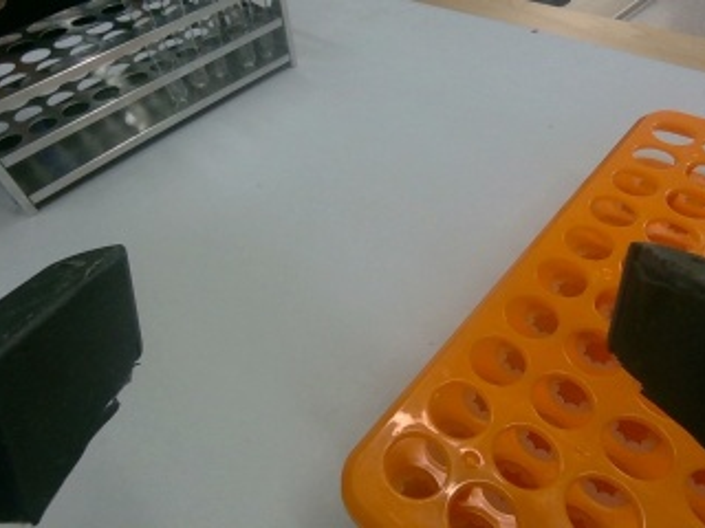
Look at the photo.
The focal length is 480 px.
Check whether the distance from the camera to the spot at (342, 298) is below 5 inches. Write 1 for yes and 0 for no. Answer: 0
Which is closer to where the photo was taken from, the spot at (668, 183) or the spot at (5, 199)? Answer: The spot at (668, 183)
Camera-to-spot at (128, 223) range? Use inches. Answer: About 11.7 inches
